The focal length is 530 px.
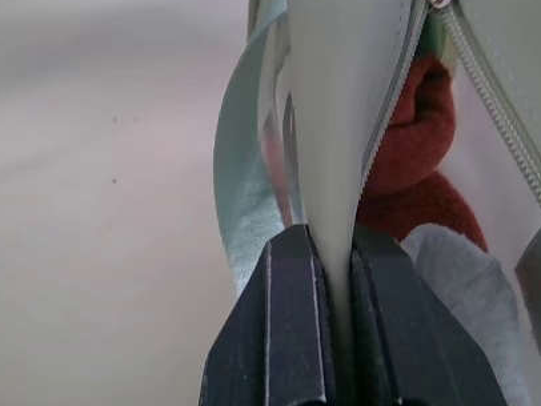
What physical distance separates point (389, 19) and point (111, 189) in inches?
7.14

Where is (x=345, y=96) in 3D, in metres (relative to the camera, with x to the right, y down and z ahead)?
(0.013, -0.018, 0.090)

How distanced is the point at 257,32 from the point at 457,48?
50 mm

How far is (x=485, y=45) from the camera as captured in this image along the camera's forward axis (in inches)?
3.85

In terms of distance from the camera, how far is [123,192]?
247mm

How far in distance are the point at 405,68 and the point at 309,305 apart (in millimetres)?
51

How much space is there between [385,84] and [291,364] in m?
0.053

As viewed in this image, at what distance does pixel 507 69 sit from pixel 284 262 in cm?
5.6

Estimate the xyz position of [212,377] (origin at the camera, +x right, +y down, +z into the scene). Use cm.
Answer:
(-0.7, 2.0, 6.1)

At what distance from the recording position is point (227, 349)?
2.51 inches

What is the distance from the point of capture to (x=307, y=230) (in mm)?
82

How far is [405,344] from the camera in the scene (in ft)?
0.206

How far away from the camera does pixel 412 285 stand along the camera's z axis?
0.070m

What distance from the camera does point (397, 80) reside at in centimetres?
9.3

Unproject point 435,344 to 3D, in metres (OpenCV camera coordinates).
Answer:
(0.020, 0.017, 0.063)

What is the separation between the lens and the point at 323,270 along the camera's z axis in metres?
0.076

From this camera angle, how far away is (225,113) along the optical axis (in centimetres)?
13.9
